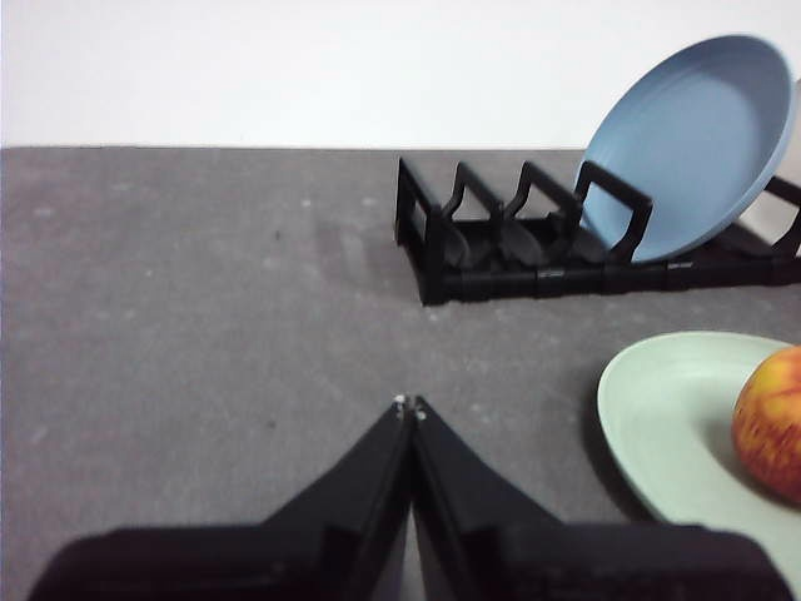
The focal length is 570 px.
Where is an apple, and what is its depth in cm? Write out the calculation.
Pixel: (769, 422)
Edge pixels: (766, 359), (766, 486)
Apparent size = 486 - 359 = 127 px
Real size ~ 6.0 cm
Depth = focal length * real size / apparent size = 570 * 6.0 / 127 = 26.9 cm
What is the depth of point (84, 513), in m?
0.253
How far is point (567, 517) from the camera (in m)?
0.270
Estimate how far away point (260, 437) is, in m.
0.299
